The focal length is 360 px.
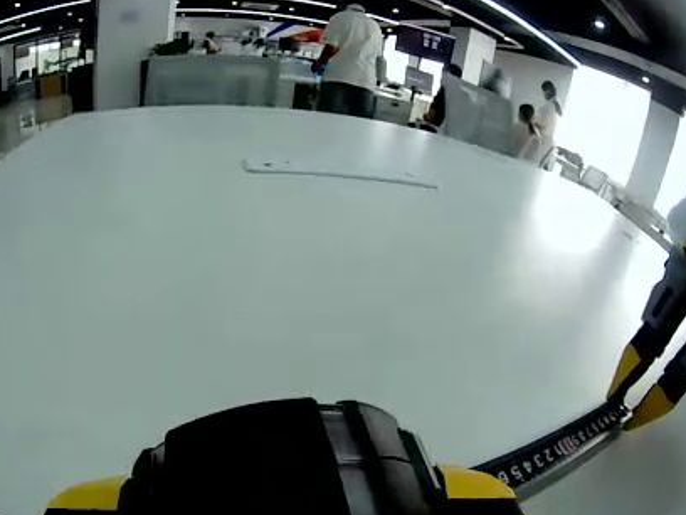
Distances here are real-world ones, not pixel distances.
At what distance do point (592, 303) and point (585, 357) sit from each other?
5.30 inches

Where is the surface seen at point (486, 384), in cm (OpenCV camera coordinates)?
(9.6, 7.9, 20.9)

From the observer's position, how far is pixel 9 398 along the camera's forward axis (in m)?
0.12

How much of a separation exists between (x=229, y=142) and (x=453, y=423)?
0.54 m

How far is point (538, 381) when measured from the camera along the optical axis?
0.22 meters

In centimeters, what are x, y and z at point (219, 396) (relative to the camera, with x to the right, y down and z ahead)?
(-6.1, 6.9, 16.1)

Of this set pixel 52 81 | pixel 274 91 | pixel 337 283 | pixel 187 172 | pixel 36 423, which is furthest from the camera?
pixel 52 81

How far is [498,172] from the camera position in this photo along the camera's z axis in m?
0.87

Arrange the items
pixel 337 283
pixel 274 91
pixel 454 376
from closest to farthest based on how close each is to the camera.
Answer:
pixel 454 376
pixel 337 283
pixel 274 91

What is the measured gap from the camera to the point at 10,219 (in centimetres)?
25.4

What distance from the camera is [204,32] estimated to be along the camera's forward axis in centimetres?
519.6

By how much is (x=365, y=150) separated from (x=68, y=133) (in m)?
0.62

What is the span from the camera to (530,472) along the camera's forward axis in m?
0.15

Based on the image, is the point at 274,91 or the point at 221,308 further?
the point at 274,91

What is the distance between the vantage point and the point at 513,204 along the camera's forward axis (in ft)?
2.03

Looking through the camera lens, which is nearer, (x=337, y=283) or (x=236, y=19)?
(x=337, y=283)

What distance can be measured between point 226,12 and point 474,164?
6694 mm

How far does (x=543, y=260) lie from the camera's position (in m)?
0.42

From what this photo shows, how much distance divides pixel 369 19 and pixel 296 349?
129.86 inches

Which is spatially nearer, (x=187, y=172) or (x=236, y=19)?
(x=187, y=172)

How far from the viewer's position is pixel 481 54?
555.4 cm

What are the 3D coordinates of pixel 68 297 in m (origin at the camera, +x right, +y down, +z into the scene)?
(-0.185, 0.021, 0.189)

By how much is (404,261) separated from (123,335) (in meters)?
0.24
